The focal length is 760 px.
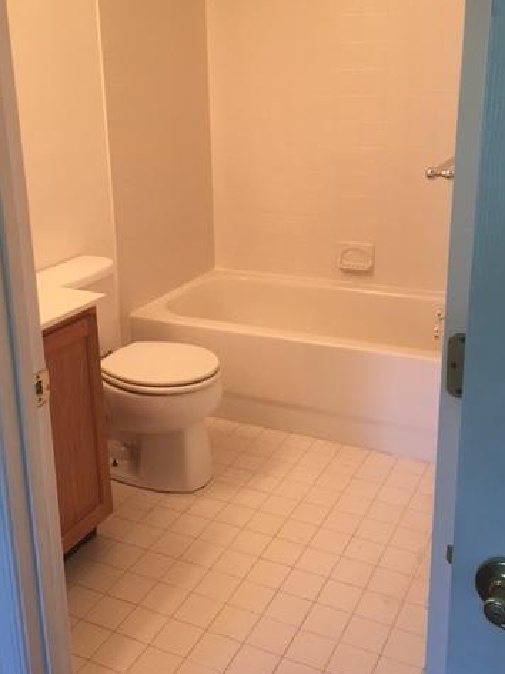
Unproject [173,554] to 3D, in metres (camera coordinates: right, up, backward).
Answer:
(-0.24, -0.67, -2.38)

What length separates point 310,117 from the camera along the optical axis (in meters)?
3.39

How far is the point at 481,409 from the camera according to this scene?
0.79 meters

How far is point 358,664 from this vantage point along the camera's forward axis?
1.95 m

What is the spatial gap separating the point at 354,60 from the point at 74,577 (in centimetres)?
235

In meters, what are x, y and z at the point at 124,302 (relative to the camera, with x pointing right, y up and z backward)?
(-0.54, 0.15, -3.17)

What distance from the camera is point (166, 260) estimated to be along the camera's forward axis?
3.40m

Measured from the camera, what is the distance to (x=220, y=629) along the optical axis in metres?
2.08

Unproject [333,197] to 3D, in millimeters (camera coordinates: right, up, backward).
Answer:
(372, 642, -3467)

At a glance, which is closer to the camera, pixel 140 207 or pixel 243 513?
pixel 243 513

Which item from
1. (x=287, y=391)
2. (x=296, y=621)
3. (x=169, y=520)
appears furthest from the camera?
(x=287, y=391)

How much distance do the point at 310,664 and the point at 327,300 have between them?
75.8 inches

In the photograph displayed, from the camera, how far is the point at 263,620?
2106 millimetres

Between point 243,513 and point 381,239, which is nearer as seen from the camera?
point 243,513

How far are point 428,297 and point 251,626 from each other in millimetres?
1798

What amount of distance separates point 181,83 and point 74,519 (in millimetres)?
2013

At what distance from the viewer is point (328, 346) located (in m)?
2.90

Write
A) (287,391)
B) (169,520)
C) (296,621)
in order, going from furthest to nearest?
(287,391) → (169,520) → (296,621)

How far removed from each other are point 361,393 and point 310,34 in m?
1.60

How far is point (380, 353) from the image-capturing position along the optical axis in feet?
9.26

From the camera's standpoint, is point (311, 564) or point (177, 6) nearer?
point (311, 564)

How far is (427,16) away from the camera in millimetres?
3055

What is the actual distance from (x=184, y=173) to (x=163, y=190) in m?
0.20
